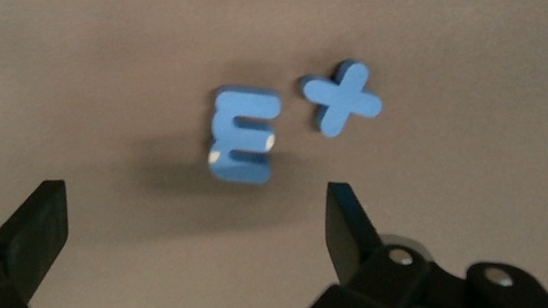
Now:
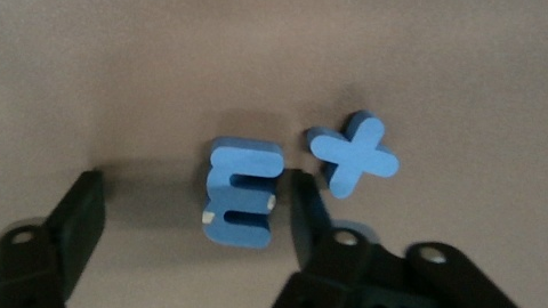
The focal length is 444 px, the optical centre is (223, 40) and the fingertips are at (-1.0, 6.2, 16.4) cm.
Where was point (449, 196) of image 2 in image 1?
[427, 135]
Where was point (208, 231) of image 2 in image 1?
[214, 168]
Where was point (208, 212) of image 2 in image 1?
[214, 152]
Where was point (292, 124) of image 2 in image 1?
[288, 72]
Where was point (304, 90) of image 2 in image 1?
[298, 42]
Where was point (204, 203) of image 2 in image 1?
[210, 144]
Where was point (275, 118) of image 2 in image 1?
[273, 67]
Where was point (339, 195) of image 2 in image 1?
[330, 134]
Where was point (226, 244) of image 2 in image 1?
[230, 180]
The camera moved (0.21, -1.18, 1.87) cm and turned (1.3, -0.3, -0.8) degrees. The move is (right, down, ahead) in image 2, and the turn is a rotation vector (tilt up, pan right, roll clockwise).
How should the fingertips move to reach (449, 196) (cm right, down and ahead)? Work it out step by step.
In image 1: (427, 135)
Lens distortion: small
Corrected for the turn = (427, 135) rotated by (-1.3, 0.3, 0.8) degrees = (429, 149)
Shift in y = 149 - 196 = -47 px
Pixels from centre = 149 - 40 = 109 px
Depth = (focal length · move down - pixels from centre · move ahead) / shift = (444 · (-1.18) - 109 · 1.87) / (-47) = (-523.92 - 203.83) / (-47) = -727.75 / (-47) = 15.5 cm
Right of the camera = (x - centre x) · depth / focal length = (449 - 223) · 15.5 / 444 = 7.9 cm
Down from the camera = (y - centre y) · depth / focal length = (196 - 40) · 15.5 / 444 = 5.4 cm
Offset = (right, down, depth) - fingertips = (7.9, 5.4, 15.5) - (-1.0, 6.2, 16.4) = (8.9, -0.8, -0.9) cm
Between the fingers? no
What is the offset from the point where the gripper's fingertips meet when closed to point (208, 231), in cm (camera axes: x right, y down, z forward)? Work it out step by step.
In image 1: (214, 168)
Lens distortion: small
Corrected for the turn = (214, 168) rotated by (-1.3, 0.3, 0.8) degrees = (214, 179)
Shift in y = 179 - 231 = -52 px
Pixels from centre = 179 - 40 = 139 px
Depth = (focal length · move down - pixels from centre · move ahead) / shift = (444 · (-1.18) - 139 · 1.87) / (-52) = (-523.92 - 259.93) / (-52) = -783.85 / (-52) = 15.1 cm
Right of the camera = (x - centre x) · depth / focal length = (208 - 223) · 15.1 / 444 = -0.5 cm
Down from the camera = (y - centre y) · depth / focal length = (231 - 40) · 15.1 / 444 = 6.5 cm
Offset = (right, down, depth) - fingertips = (-0.5, 6.5, 15.1) - (-1.0, 6.2, 16.4) = (0.5, 0.3, -1.3) cm
Between the fingers? yes
